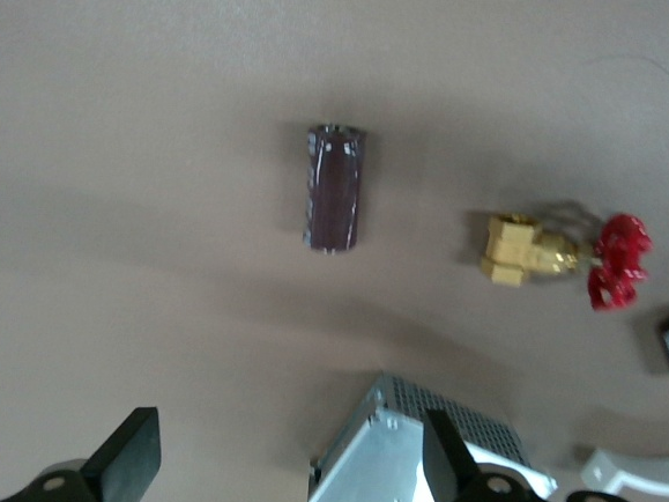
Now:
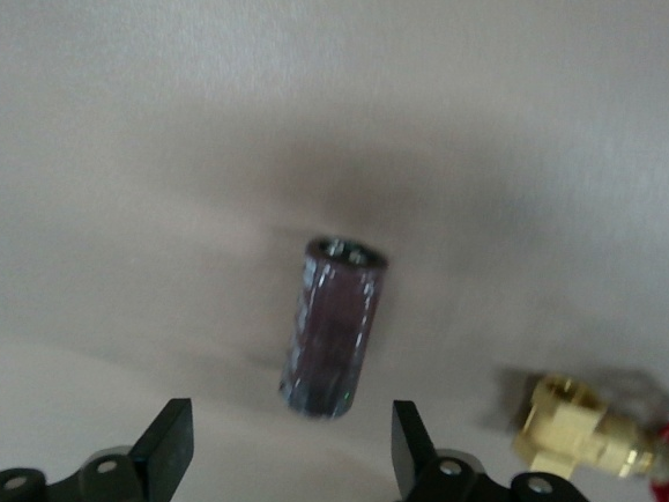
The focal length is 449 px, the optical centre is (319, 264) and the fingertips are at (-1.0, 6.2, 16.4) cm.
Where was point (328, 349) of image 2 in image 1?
[332, 197]
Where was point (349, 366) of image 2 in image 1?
[349, 204]
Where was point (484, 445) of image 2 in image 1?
[462, 276]
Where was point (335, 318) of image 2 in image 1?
[335, 173]
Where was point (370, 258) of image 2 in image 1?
[353, 130]
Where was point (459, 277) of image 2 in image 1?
[422, 144]
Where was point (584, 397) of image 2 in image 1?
[526, 222]
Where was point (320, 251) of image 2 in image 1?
[318, 129]
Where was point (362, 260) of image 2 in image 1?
[348, 131]
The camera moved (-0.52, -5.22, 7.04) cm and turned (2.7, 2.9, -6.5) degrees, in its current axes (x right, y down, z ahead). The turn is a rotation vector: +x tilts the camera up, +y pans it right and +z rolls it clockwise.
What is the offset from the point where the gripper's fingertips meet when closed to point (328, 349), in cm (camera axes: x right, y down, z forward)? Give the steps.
In image 1: (332, 197)
Lens distortion: small
Corrected for the turn = (332, 197) rotated by (-2.7, -2.9, 6.5) degrees = (316, 219)
Shift in y = 219 - 349 = -130 px
Pixels from centre = 219 - 264 = -45 px
Depth = (focal length × move down - pixels from centre × move ahead) / shift = (449 × (-5.22) - (-45) × 7.04) / (-130) = (-2343.78 - (-316.8)) / (-130) = -2026.98 / (-130) = 15.6 cm
Right of the camera = (x - centre x) × depth / focal length = (328 - 319) × 15.6 / 449 = 0.3 cm
Down from the camera = (y - centre y) × depth / focal length = (349 - 264) × 15.6 / 449 = 3.0 cm
From the fingertips = (right, down, depth) - fingertips = (0.3, 3.0, 15.6) - (-1.0, 6.2, 16.4) = (1.3, -3.2, -0.8) cm
Between the fingers? no
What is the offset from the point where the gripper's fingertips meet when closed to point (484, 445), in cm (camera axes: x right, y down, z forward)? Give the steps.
In image 1: (462, 276)
Lens distortion: small
Corrected for the turn = (462, 276) rotated by (-2.7, -2.9, 6.5) degrees = (434, 312)
Shift in y = 312 - 445 = -133 px
Pixels from centre = 312 - 264 = 48 px
Depth = (focal length × move down - pixels from centre × move ahead) / shift = (449 × (-5.22) - 48 × 7.04) / (-133) = (-2343.78 - 337.92) / (-133) = -2681.7 / (-133) = 20.2 cm
Right of the camera = (x - centre x) × depth / focal length = (484 - 319) × 20.2 / 449 = 7.4 cm
Down from the camera = (y - centre y) × depth / focal length = (445 - 264) × 20.2 / 449 = 8.1 cm
From the fingertips = (right, down, depth) - fingertips = (7.4, 8.1, 20.2) - (-1.0, 6.2, 16.4) = (8.4, 1.9, 3.8) cm
Between the fingers? no
